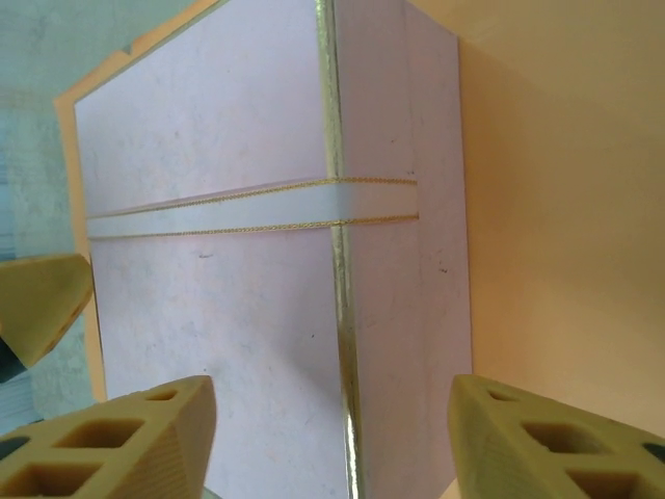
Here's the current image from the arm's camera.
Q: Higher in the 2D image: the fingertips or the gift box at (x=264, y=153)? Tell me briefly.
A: In the 2D image, the gift box at (x=264, y=153) appears higher than the fingertips.
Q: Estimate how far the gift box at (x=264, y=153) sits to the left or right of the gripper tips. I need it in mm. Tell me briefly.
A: From here, 17 mm left.
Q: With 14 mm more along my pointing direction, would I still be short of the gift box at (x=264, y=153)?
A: yes
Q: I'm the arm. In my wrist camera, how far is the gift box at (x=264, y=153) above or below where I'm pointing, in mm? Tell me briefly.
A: About 48 mm up.
